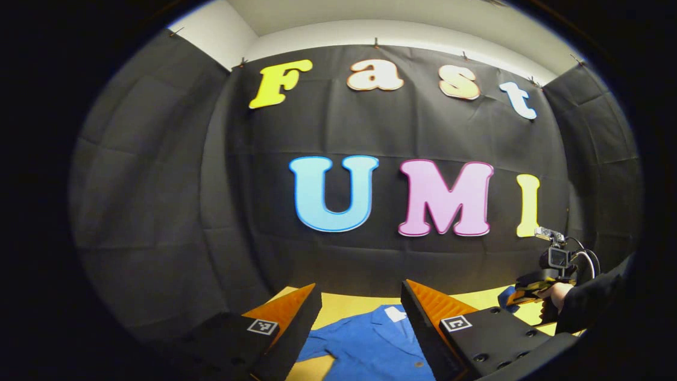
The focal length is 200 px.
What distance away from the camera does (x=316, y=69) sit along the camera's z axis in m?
0.715

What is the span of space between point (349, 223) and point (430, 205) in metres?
0.305

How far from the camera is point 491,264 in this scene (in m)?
0.559

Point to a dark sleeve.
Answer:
(592, 303)

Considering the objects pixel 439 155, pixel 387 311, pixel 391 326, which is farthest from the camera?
pixel 439 155

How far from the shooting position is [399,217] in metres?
0.660

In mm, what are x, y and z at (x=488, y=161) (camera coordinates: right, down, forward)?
(568, -141, 567)

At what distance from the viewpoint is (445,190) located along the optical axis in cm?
61.3

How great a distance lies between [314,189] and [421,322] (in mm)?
670

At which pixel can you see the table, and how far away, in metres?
[356,303], 0.620 metres

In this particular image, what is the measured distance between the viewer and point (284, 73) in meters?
0.756

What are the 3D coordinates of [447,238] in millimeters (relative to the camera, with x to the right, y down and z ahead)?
(405, 199, 614)

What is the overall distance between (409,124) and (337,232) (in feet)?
1.766

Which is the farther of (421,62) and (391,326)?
(421,62)

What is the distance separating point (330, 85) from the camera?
2.318 ft

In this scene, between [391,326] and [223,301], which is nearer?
[391,326]

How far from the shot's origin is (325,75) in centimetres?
70.8

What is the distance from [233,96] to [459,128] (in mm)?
1081

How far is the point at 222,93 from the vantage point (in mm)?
775
